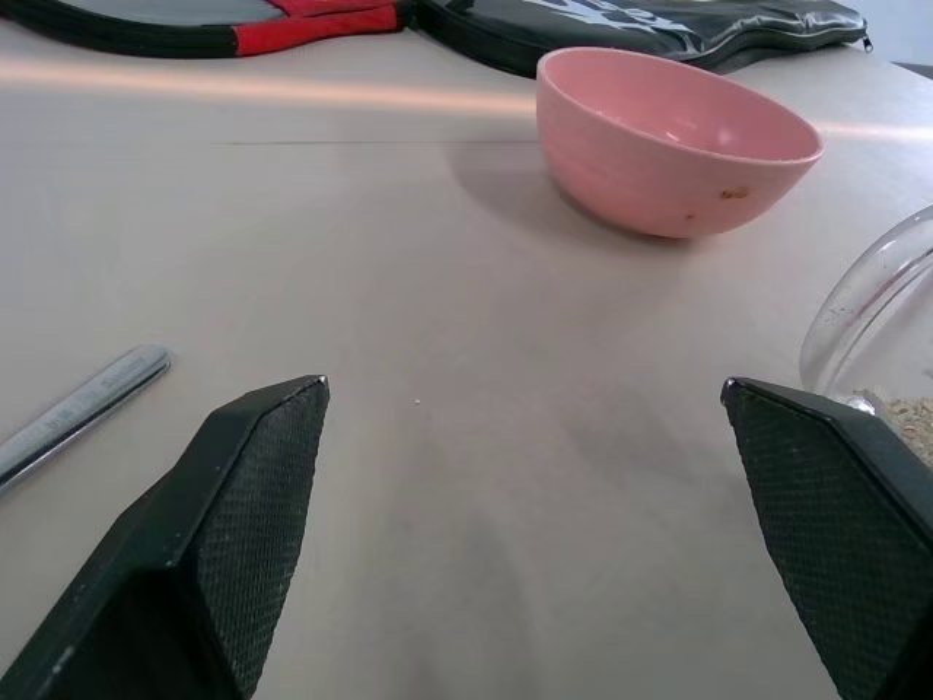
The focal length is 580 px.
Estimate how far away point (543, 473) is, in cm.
16.4
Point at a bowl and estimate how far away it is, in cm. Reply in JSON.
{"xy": [668, 149], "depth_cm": 21.2}
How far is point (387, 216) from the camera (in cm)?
24.6
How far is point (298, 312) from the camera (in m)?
0.192
